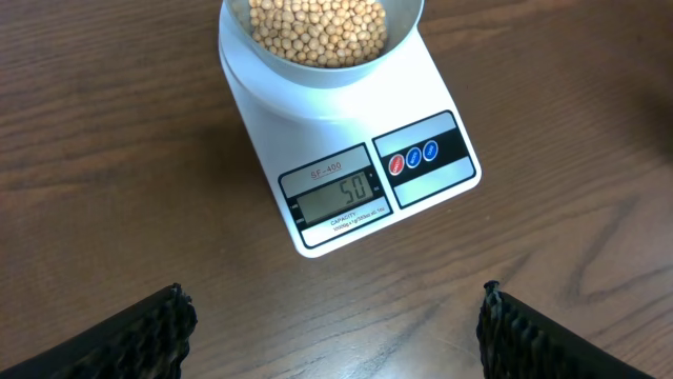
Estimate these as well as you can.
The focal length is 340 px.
Prompt: Could you estimate the x, y, z coordinates of the display relative to the camera? I'd like them in inches, and the axes are x right, y down, z forward.
Response: (0.2, 0.1, 9.5)

